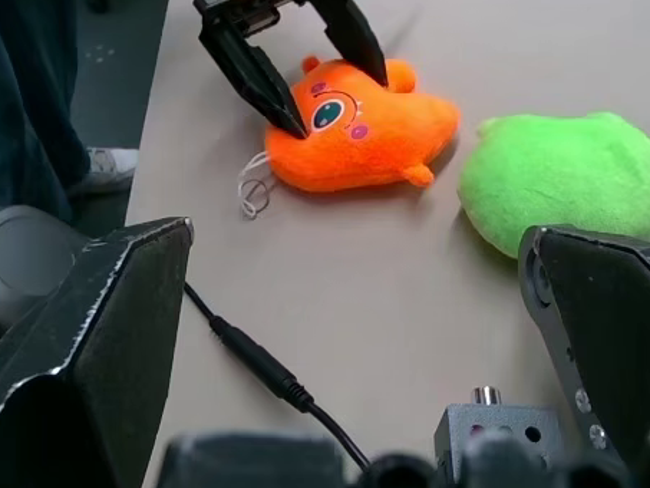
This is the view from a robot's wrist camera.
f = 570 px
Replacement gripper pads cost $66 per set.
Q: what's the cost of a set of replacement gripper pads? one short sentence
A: A set of replacement gripper pads costs $66.
Q: How far into the scene is pixel <22, 102>, counting from the camera? Reply in plain English.
A: 76.7 cm or so.
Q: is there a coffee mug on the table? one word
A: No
Q: What's the depth to the toy at <355, 129>? Reply in plain English.
A: 27.9 cm.
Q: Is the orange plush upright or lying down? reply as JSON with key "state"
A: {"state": "lying down"}
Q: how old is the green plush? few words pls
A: Can't tell from the photo.
